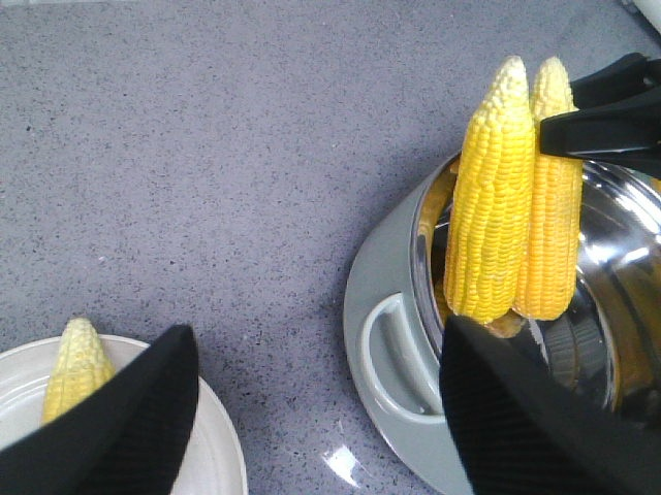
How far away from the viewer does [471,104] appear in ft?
1.842

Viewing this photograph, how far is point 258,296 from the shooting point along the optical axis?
0.390 meters

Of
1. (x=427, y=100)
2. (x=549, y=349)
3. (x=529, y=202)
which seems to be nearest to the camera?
(x=529, y=202)

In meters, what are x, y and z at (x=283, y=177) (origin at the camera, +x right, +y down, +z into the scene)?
(-0.031, -0.042, 0.446)

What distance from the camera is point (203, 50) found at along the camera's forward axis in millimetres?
485

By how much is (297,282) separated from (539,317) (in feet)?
0.579

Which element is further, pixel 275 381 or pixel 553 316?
pixel 275 381

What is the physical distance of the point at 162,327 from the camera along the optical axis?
359 mm

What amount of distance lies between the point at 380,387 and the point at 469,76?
17.04 inches

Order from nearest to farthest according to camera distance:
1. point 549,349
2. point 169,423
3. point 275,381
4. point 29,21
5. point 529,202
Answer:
1. point 169,423
2. point 529,202
3. point 275,381
4. point 549,349
5. point 29,21

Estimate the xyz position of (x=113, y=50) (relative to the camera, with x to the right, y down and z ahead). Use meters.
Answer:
(-0.182, -0.156, 0.453)

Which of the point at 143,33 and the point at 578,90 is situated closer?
the point at 578,90

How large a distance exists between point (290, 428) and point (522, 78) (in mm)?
267

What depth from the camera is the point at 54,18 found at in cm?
45.0

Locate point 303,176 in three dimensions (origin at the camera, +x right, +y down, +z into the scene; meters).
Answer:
(-0.014, -0.044, 0.453)

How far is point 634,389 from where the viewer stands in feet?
1.238

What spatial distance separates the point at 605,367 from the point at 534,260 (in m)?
0.131

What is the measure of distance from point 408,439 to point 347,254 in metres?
0.161

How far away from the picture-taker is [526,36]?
648mm

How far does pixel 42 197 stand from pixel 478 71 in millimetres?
470

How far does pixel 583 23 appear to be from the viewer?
700mm

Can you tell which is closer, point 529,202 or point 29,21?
point 529,202

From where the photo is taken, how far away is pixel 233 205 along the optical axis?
1.377ft
